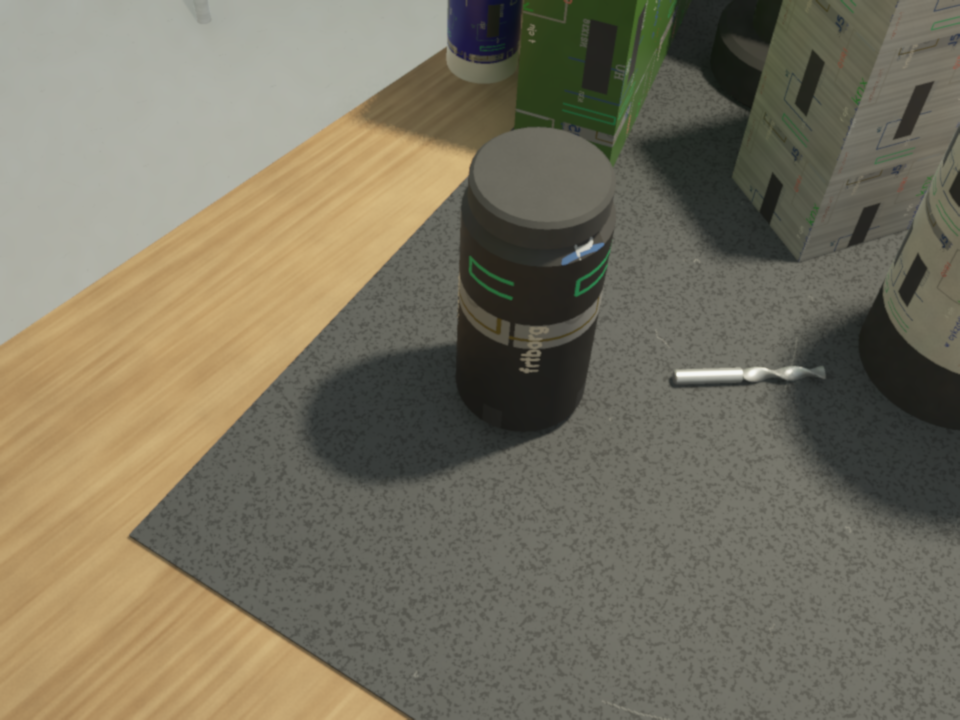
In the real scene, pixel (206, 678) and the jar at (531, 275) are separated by 8.3 in, point to point.
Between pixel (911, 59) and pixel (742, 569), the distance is 9.7 in.
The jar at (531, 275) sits 17.2 in from the camera.
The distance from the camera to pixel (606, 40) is 22.3 in.
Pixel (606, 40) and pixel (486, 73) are 5.4 in apart.
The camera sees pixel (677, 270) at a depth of 23.6 in.
